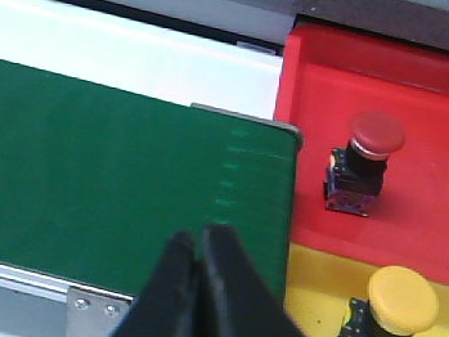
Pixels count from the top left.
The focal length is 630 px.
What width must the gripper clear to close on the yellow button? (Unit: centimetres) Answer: 3.6 cm
